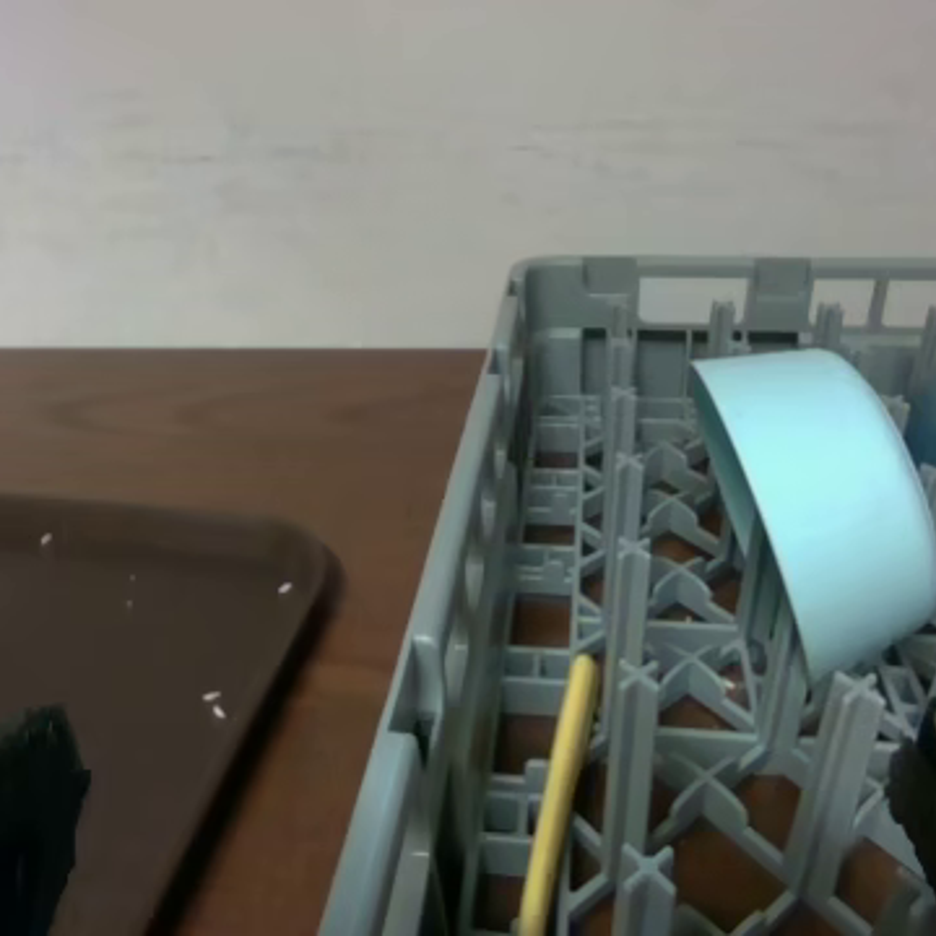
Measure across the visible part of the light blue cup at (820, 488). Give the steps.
Actual size ≈ 9.8 cm
Opposite edges: (766, 353), (883, 645)
Size in the image = √((883 − 766)² + (645 − 353)²) = 315 px
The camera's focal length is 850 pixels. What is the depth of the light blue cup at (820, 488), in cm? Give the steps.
Depth = focal length × actual size / size in the image = 850 × 9.8 / 315 = 26.4 cm
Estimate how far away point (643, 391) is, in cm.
50.3
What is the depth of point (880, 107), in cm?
52.0
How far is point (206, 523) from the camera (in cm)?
41.9
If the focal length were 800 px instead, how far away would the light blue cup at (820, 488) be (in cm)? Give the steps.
Depth = focal length × actual size / size in the image = 800 × 9.8 / 315 = 24.9 cm
